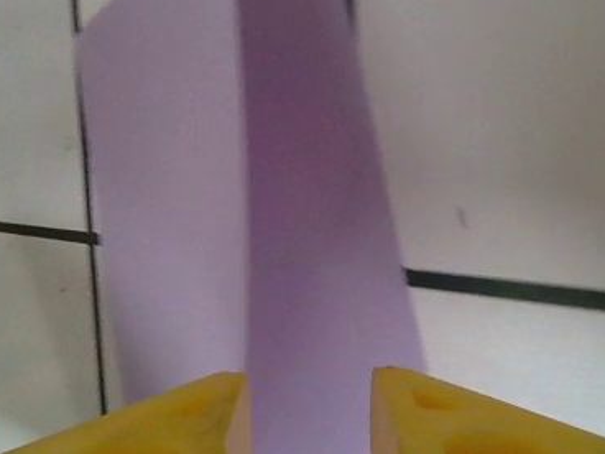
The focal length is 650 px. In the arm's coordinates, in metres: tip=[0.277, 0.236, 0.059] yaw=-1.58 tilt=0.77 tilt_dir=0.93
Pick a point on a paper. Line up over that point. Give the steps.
Paper: pixel (249, 236)
Where the gripper would land: (456, 324)
Offset right in the image ≈ -0.051 m
Offset up in the image ≈ 0.015 m
Image right, in the arm's axes = (cos(yaw), sin(yaw)) = (cos(-1.58), sin(-1.58)) = (-0.009, -1.000)
Image up, in the arm's axes = (-sin(yaw), cos(yaw)) = (1.000, -0.009)
Move = offset right × image right + offset up × image up = -0.051 × (-0.009, -1.000) + 0.015 × (1.000, -0.009) = (0.015, 0.051) m
New position = tip + move = (0.277, 0.236) + (0.015, 0.051) = (0.292, 0.287) m
Length of the move = √(0.015² + 0.051²) = 0.053 m
Lined up already (within 0.02 m)? 0.053 ≥ 0.02, so no
